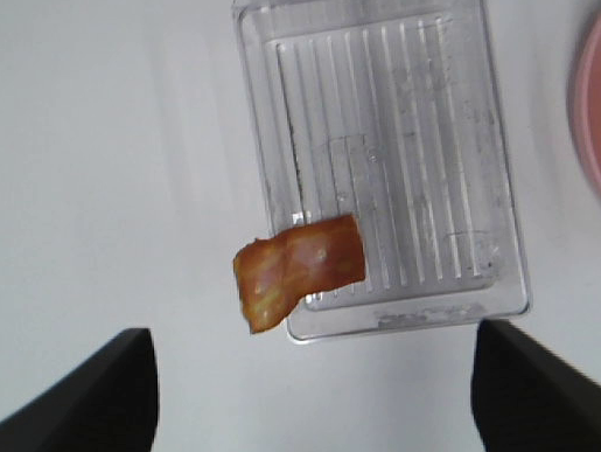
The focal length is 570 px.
Prompt: Is distance camera to the surface at (172,5) smaller than 0.2 m? Return JSON.
Response: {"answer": false}

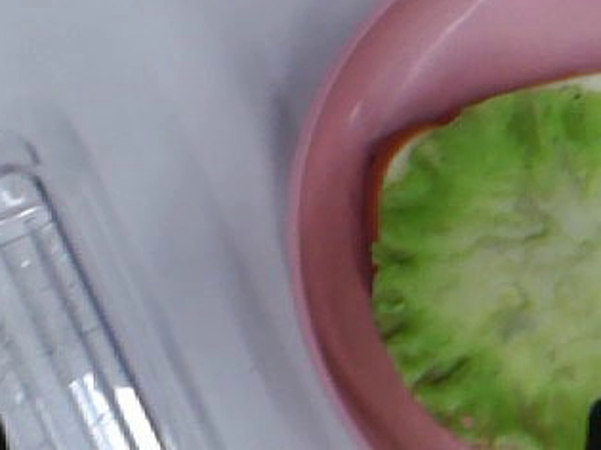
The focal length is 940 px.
Prompt: Is distance camera to the surface at (468,187) smaller than 0.7 m? Return JSON.
Response: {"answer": true}

